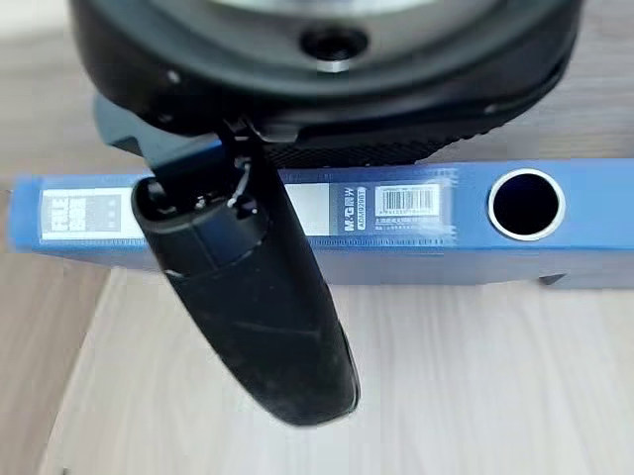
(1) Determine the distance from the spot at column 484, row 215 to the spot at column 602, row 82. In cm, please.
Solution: 10.9
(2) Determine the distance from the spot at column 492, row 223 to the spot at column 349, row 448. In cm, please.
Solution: 20.1
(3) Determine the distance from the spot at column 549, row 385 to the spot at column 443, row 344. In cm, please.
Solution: 7.6
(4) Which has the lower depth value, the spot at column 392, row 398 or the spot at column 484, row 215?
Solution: spot at column 484, row 215
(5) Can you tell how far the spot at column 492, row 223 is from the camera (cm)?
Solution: 10.2
